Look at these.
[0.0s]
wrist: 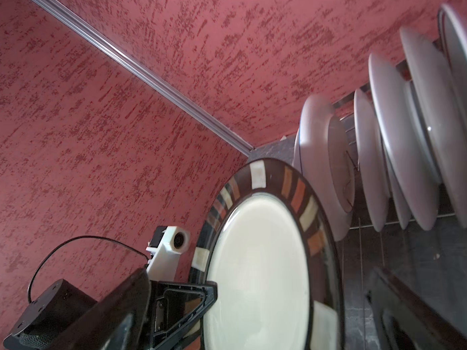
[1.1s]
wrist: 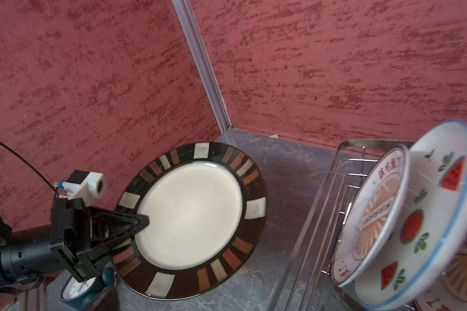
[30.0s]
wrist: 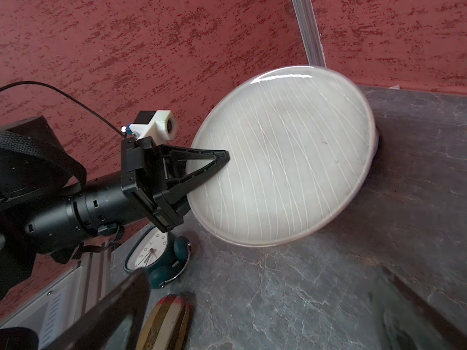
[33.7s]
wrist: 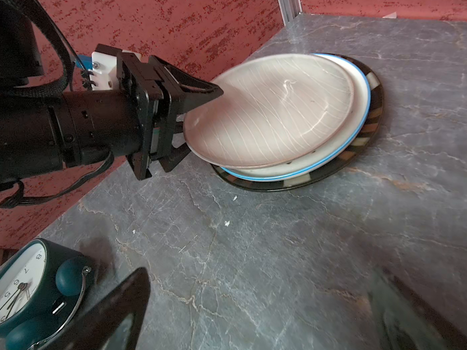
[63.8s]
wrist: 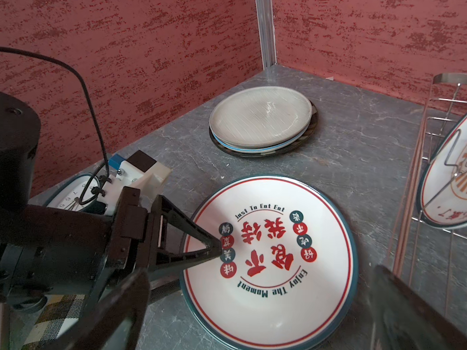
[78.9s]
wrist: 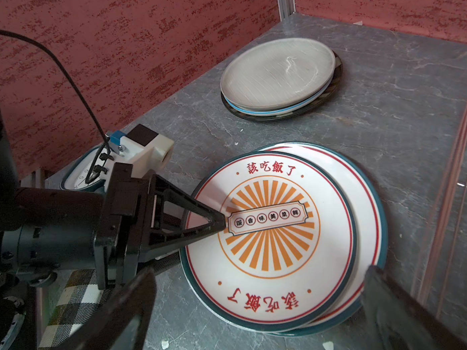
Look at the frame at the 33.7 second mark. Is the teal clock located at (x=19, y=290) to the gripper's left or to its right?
I'm going with left.
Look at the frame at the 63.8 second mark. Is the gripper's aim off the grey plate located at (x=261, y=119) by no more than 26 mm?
No
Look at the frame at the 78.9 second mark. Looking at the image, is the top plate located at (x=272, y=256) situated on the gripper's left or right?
I'm going with right.
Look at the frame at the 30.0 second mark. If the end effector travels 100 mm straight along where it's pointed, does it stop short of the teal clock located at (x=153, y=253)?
Yes
